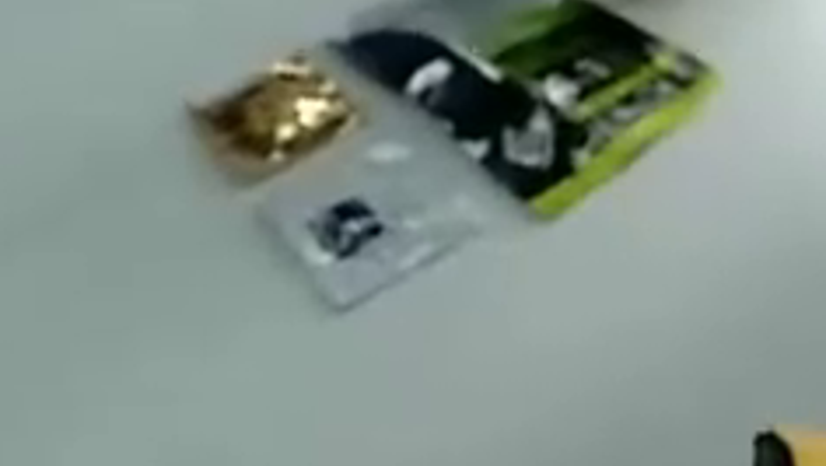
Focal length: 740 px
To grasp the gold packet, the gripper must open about 6.3 centimetres.
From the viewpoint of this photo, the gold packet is 32.9 centimetres away.
